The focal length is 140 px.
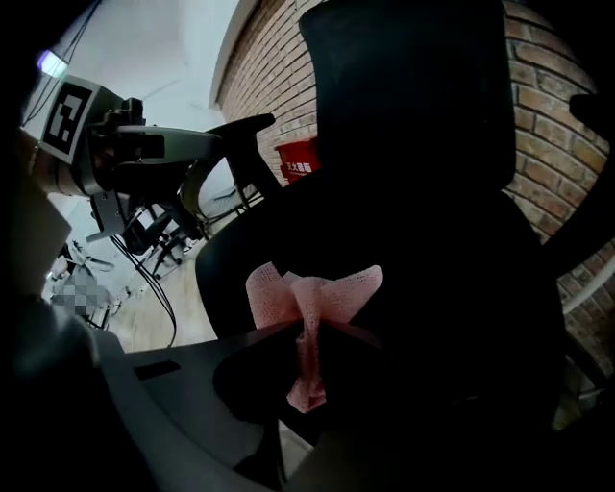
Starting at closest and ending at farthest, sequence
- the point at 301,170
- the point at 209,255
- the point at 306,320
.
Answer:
1. the point at 306,320
2. the point at 209,255
3. the point at 301,170

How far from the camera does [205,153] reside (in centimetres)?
9.7

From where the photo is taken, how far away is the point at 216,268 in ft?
0.704

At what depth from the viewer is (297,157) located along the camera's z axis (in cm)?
60.1

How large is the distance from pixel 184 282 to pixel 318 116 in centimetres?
149.4

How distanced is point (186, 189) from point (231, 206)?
0.236 m

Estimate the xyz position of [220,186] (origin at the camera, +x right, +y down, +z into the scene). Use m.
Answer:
(-1.407, -0.943, 1.986)

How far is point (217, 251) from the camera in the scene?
22.8cm

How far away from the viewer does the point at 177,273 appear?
1.157 meters

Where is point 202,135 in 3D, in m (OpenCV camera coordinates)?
(-0.093, -0.096, 0.089)

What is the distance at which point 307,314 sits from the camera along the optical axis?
3.95 inches

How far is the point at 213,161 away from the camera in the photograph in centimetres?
45.3

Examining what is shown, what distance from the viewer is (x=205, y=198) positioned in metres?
1.928

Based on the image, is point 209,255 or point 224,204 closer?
point 209,255

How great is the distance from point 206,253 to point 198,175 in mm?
439

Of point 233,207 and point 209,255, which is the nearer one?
point 209,255

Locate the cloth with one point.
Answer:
(312, 297)

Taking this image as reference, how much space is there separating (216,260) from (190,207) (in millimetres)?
537
